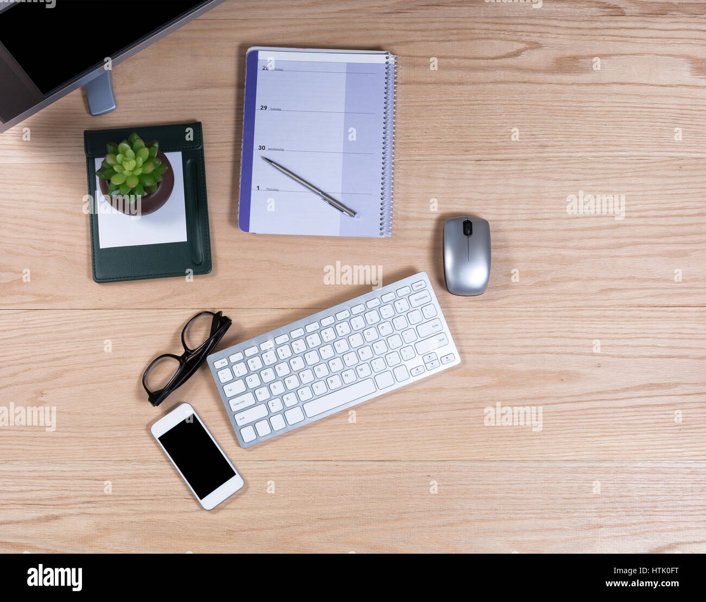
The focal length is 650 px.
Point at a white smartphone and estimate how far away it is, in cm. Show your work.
Location: (196, 456)
Edges: (168, 413), (225, 498)
Size in the image = √((225 - 168)² + (498 - 413)²) = 102 px
Actual size ≈ 12.1 cm
Depth = focal length · actual size / size in the image = 650 · 12.1 / 102 = 77.1 cm
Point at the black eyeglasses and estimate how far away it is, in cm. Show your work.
Location: (188, 360)
Edges: (148, 398), (222, 312)
Size in the image = √((222 - 148)² + (398 - 312)²) = 113 px
Actual size ≈ 13.7 cm
Depth = focal length · actual size / size in the image = 650 · 13.7 / 113 = 78.8 cm
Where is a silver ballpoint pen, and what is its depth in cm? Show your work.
Location: (313, 189)
Edges: (263, 157), (354, 216)
Size in the image = √((354 - 263)² + (216 - 157)²) = 108 px
Actual size ≈ 13.1 cm
Depth = focal length · actual size / size in the image = 650 · 13.1 / 108 = 78.8 cm
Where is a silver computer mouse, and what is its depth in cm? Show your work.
Location: (466, 254)
Edges: (466, 216), (466, 295)
Size in the image = 295 - 216 = 79 px
Actual size ≈ 9.3 cm
Depth = focal length · actual size / size in the image = 650 · 9.3 / 79 = 76.5 cm
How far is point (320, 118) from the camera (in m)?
0.790
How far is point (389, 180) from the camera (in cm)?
79.1
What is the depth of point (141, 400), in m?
0.782
